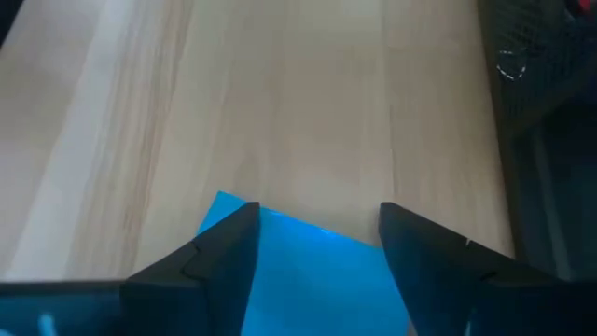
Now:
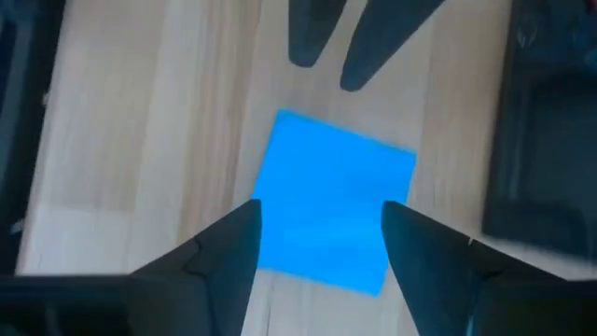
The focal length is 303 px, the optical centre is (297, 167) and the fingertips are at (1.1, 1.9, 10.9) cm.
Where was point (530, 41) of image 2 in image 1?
[518, 77]
